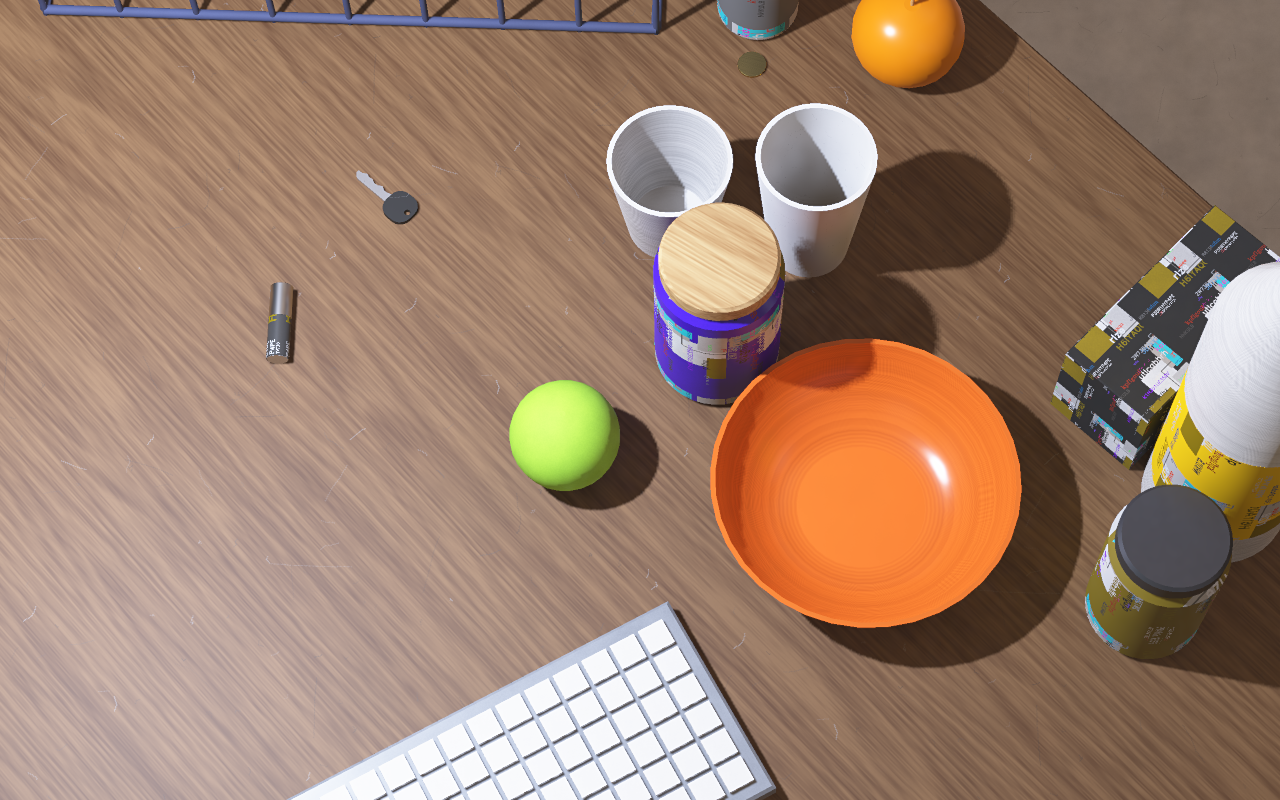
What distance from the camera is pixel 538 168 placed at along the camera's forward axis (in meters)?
1.751

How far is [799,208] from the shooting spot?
161.1cm

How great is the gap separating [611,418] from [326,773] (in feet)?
0.879

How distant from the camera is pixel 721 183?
5.504ft

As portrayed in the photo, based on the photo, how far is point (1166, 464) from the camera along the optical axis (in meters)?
1.580

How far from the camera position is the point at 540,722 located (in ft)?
5.218

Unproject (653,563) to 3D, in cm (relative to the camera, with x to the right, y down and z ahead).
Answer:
(0.8, 9.9, 164.3)

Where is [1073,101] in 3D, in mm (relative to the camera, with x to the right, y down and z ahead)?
(281, -193, 1765)

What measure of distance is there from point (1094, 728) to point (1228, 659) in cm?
9.2

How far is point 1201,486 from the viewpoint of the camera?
1550mm

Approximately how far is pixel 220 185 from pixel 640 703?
44.2 centimetres

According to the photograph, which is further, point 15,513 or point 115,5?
point 115,5

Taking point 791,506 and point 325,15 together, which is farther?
point 325,15

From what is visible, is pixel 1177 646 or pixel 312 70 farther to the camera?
pixel 312 70

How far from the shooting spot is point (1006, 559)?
1.642 m

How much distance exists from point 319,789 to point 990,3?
146.6 centimetres

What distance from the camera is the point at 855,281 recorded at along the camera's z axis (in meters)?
1.716
